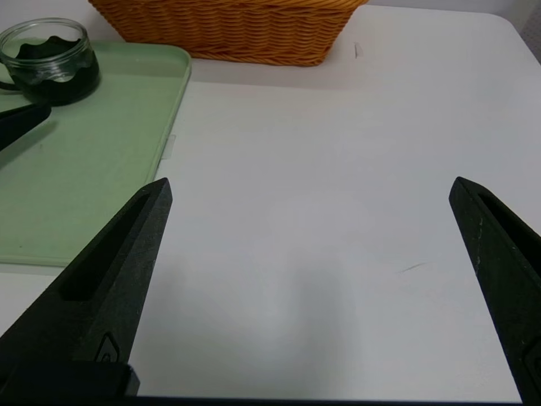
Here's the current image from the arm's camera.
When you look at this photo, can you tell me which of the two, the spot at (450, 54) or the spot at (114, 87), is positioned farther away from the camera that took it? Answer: spot at (450, 54)
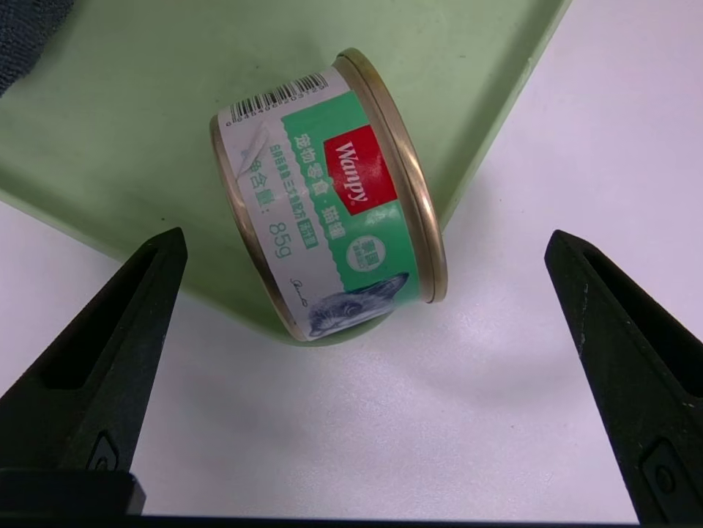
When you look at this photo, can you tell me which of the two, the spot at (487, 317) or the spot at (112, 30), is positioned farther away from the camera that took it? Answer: spot at (487, 317)
